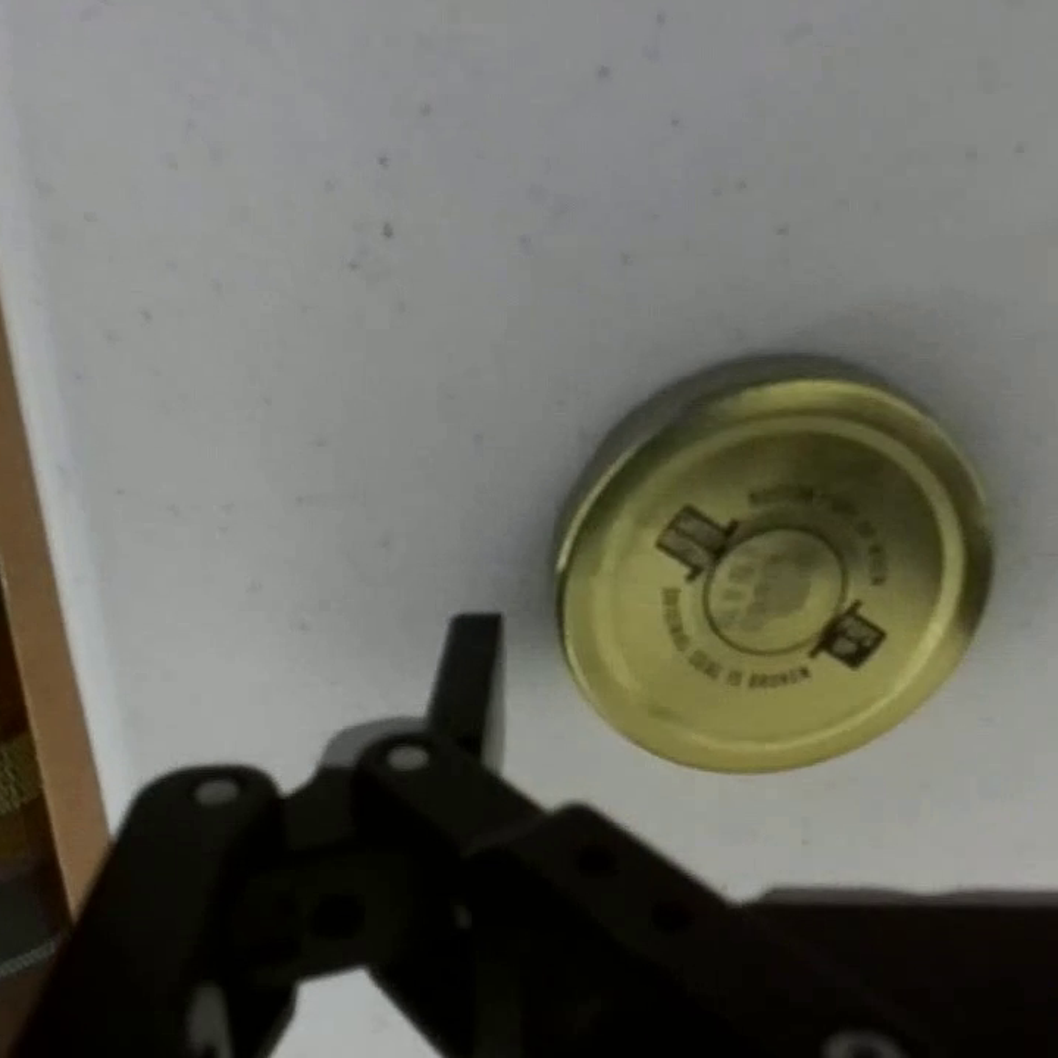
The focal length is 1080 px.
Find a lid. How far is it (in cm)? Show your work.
Position in the image: (773, 548)
Edge pixels: (557, 564), (989, 564)
Size in pixels = 989 - 557 = 432 px
True size ~ 6.6 cm
Distance = focal length * true size / size in pixels = 1080 * 6.6 / 432 = 16.5 cm
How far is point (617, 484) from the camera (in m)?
0.156
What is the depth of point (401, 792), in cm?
10.8
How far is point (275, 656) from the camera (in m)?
0.169
